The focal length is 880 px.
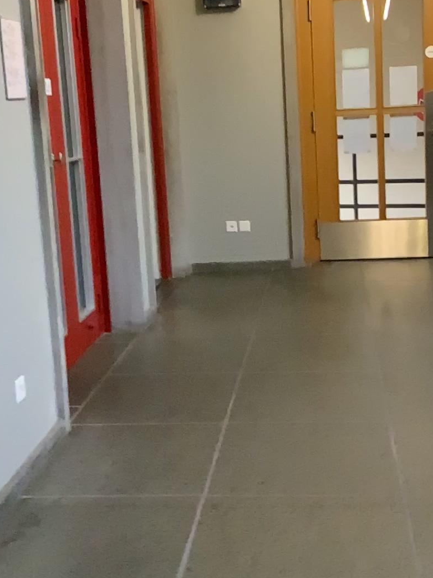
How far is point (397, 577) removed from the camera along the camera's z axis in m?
2.58

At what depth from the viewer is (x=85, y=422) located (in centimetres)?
387

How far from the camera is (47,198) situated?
3.87 m

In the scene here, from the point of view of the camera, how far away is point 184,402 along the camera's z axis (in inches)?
159

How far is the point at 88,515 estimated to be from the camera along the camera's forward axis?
120 inches

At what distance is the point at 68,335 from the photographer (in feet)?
15.3

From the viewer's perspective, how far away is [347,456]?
340 centimetres

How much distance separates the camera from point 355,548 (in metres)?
2.75
